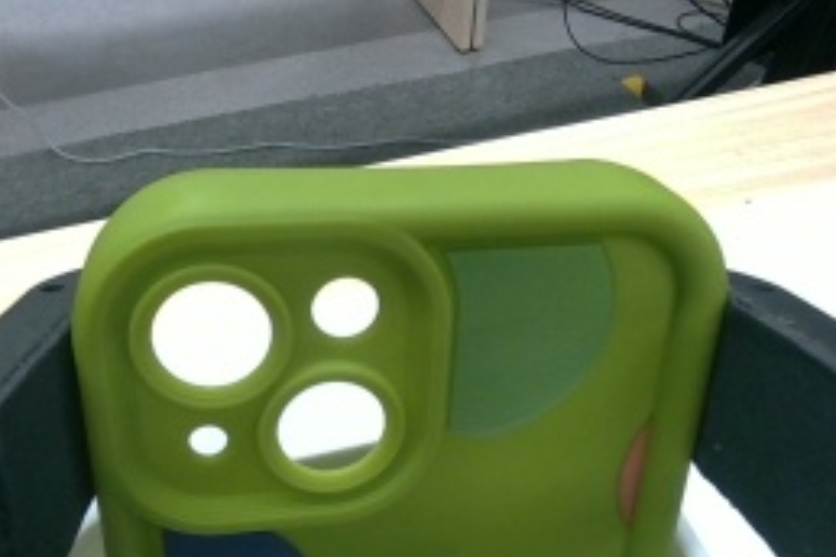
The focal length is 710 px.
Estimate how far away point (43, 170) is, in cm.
145.2
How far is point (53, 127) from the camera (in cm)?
156.4
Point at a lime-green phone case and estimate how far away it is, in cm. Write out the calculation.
Position in the image: (390, 348)
Opposite edges: (85, 401), (701, 401)
Apparent span = 701 - 85 = 616 px
Real span ≈ 7.1 cm
Distance = focal length × real span / apparent span = 710 × 7.1 / 616 = 8.2 cm
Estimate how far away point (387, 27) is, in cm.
179.1
